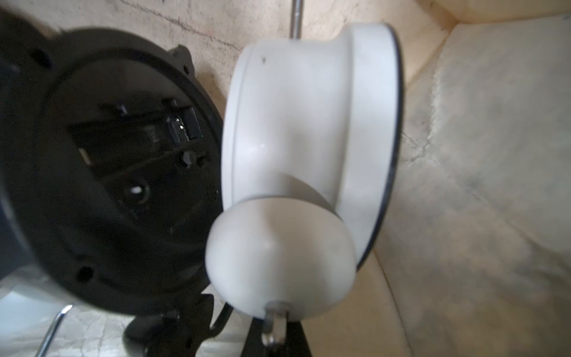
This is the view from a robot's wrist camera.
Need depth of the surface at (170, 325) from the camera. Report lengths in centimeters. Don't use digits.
eight centimetres
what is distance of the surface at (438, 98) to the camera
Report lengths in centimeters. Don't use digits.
eleven centimetres
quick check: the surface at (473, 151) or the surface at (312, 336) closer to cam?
the surface at (473, 151)
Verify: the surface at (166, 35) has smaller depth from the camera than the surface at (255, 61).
no
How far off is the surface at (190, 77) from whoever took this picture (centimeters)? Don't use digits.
ten centimetres
